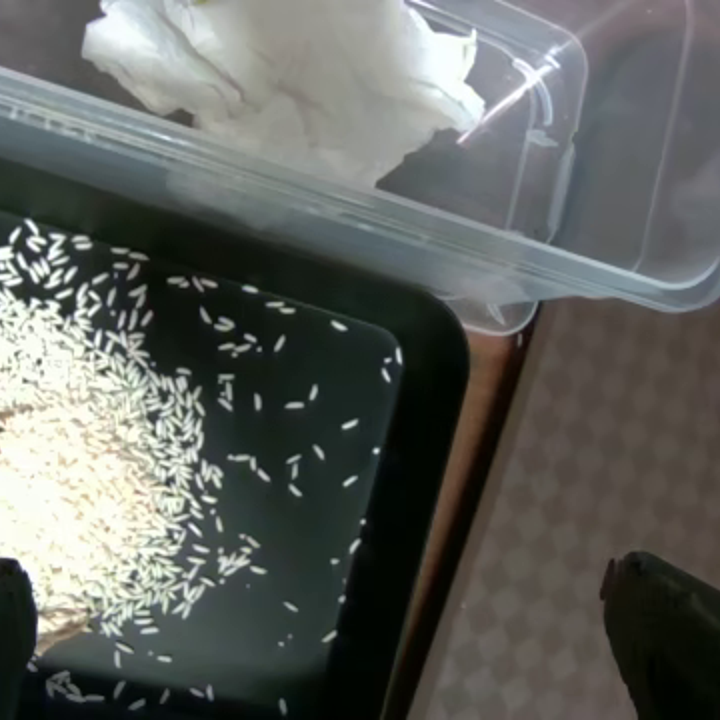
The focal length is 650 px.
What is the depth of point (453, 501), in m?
0.27
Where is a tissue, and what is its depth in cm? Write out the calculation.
Pixel: (321, 81)
Endpoints: (133, 93), (475, 93)
Span in pixels = 475 − 133 = 342 px
Actual span ≈ 12.8 cm
Distance = focal length × actual span ÷ span in pixels = 650 × 12.8 ÷ 342 = 24.3 cm
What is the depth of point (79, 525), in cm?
23.9
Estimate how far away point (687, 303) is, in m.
0.18
